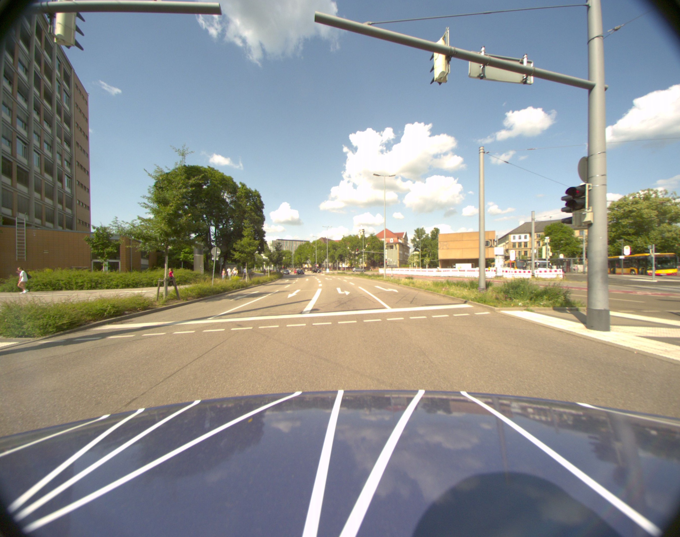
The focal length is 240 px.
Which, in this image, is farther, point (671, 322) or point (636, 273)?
point (636, 273)

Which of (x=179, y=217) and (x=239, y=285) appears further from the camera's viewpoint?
(x=239, y=285)

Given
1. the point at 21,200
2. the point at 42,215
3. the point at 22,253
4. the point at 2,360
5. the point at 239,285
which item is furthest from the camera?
the point at 42,215

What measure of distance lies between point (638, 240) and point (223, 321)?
9222 cm

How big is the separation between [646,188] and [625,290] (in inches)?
3110

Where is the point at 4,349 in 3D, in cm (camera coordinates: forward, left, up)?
(548, 772, -180)

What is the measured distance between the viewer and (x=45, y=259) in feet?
70.2

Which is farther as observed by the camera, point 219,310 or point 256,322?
point 219,310

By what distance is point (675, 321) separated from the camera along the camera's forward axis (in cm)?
694

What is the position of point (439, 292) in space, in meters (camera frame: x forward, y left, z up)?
(12.13, -4.97, -1.10)

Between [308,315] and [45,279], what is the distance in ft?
70.9

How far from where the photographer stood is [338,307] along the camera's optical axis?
985cm

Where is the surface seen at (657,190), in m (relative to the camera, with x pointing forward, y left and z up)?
(60.07, -79.63, 20.23)

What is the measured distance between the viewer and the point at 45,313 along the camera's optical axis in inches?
240

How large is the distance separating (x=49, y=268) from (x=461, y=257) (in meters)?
52.5

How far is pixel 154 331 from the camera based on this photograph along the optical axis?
6.95m

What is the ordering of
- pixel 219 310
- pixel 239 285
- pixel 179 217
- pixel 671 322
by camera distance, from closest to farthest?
pixel 671 322, pixel 219 310, pixel 179 217, pixel 239 285

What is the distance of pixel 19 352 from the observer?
5366 mm

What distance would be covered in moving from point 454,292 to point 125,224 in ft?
52.8

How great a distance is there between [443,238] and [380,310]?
39936mm

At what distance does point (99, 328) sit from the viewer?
7246 millimetres

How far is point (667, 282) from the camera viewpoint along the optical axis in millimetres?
20578

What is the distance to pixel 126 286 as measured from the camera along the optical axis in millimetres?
18864
